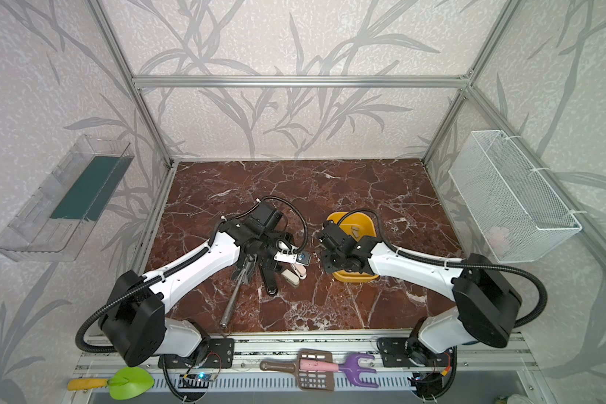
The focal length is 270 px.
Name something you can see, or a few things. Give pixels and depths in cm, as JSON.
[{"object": "small circuit board", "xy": [186, 381], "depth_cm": 74.0}, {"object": "purple plastic fork tool", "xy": [353, 369], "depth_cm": 71.4}, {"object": "green yellow scoop", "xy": [127, 383], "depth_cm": 69.3}, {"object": "pink handle tool", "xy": [304, 364], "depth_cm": 70.7}]
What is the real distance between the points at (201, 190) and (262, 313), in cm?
55.7
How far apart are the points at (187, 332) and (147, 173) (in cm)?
73.1
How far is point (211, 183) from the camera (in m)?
1.156
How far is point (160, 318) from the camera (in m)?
0.425
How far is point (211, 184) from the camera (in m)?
1.152
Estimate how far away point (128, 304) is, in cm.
46.2
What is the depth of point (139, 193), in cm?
105.4
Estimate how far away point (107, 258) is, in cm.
86.4
